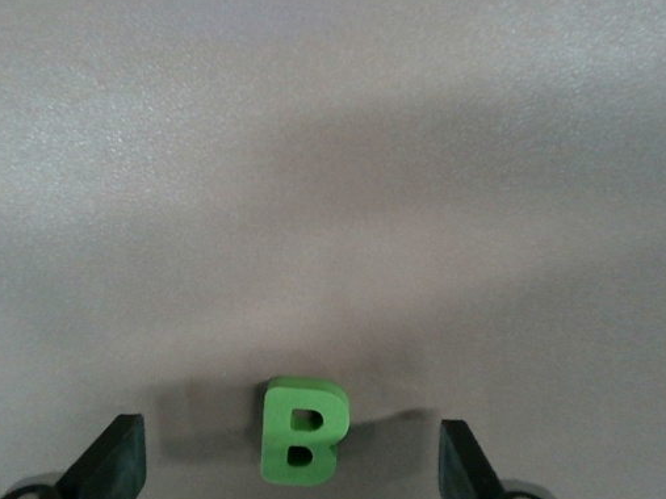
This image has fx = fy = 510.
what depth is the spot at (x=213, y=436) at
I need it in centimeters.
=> 15.6 cm
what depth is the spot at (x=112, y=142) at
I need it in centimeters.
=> 13.9 cm
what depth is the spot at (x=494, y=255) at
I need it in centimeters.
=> 14.5 cm
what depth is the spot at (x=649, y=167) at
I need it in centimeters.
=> 14.1 cm
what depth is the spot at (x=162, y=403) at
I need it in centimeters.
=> 15.4 cm
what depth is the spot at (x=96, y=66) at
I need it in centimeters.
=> 13.5 cm
